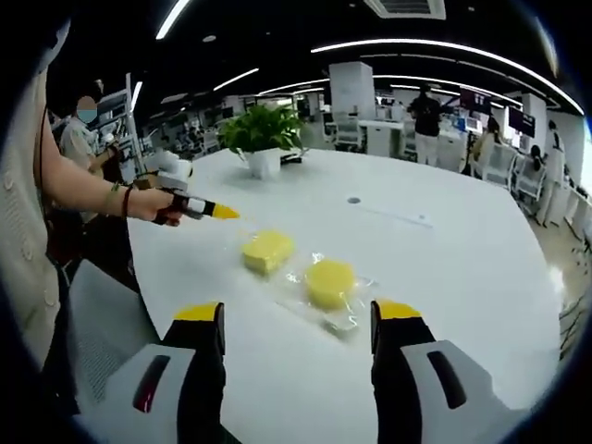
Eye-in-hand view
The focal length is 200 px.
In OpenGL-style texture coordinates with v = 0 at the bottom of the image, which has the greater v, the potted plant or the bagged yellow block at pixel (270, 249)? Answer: the potted plant
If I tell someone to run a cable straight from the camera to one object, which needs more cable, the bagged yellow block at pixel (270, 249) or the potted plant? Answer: the potted plant
